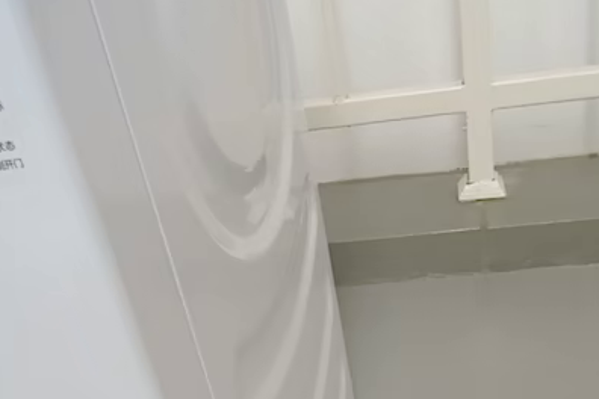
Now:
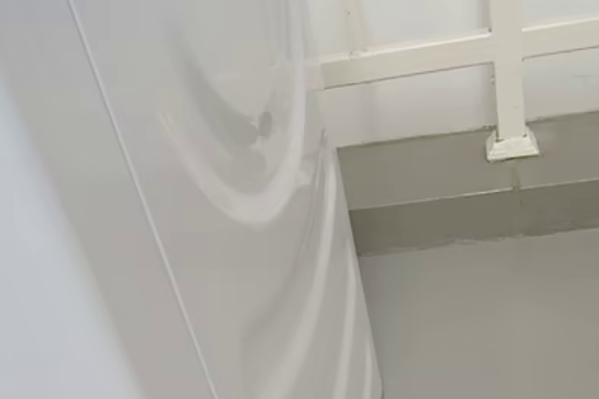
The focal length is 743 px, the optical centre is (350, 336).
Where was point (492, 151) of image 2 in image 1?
[463, 193]
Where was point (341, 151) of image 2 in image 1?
[322, 187]
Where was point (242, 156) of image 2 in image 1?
[239, 203]
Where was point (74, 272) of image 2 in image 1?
[115, 296]
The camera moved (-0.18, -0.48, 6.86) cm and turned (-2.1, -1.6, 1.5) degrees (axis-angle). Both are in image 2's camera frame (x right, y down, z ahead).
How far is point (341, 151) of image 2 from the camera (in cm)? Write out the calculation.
Same point in image 1: (322, 187)
Lens distortion: small
Corrected for the turn = (322, 187) rotated by (2.1, 1.6, -1.5) degrees = (338, 159)
Shift in y = 159 − 151 = 8 px, too small to triangulate
Depth by eye ≈ 109.5 cm
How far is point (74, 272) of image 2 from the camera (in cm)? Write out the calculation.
Same point in image 1: (115, 296)
Lens distortion: small
Corrected for the turn = (115, 296) rotated by (2.1, 1.6, -1.5) degrees = (136, 275)
Shift in x = 136 − 74 = 62 px
Pixels from centre = 136 − 350 = -214 px
Depth = (focal length × move right − pixels from centre × move ahead) / shift = (743 × (-0.18) − (-214) × 6.86) / 62 = (-133.74 − (-1468.04)) / 62 = 1334.3 / 62 = 21.5 cm
